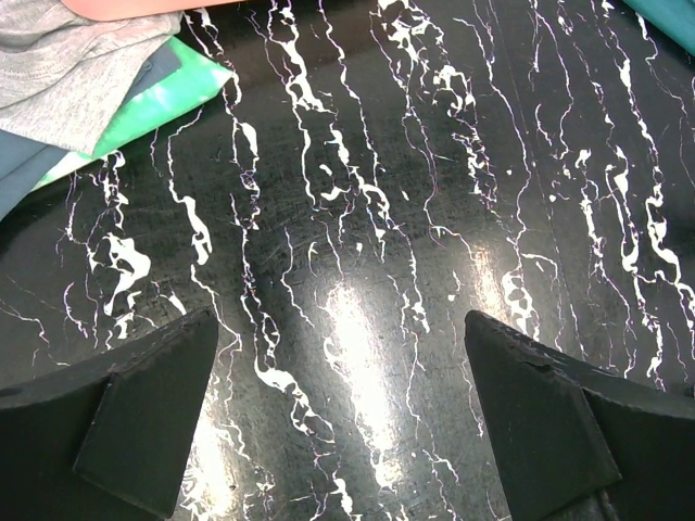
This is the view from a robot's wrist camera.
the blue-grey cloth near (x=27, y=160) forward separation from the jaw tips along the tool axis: 0.141 metres.
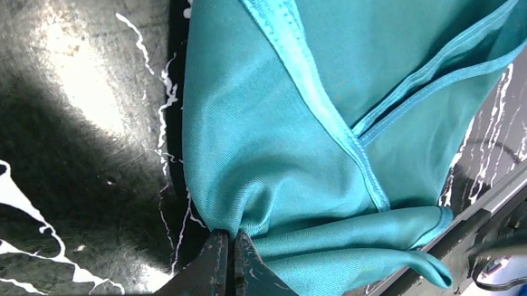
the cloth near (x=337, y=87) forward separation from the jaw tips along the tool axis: 0.056 metres.
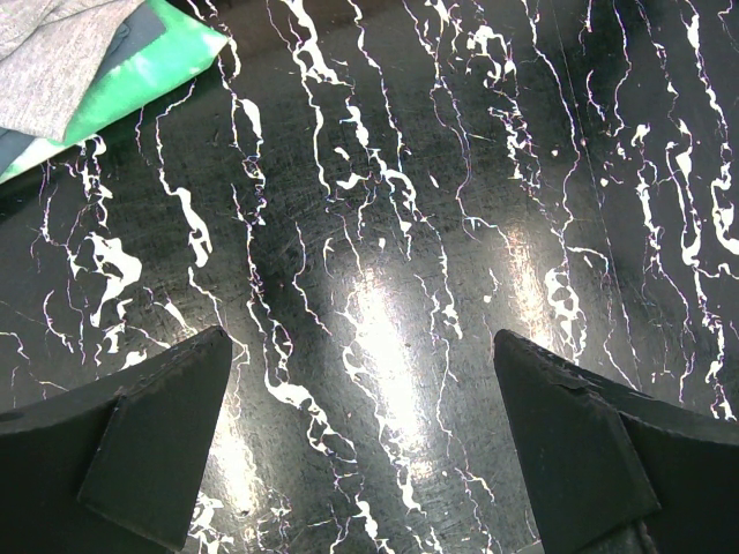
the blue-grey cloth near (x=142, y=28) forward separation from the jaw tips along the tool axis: 0.193 metres.
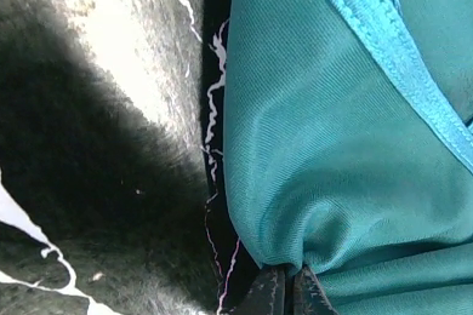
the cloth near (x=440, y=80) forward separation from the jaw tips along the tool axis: 0.050 metres.
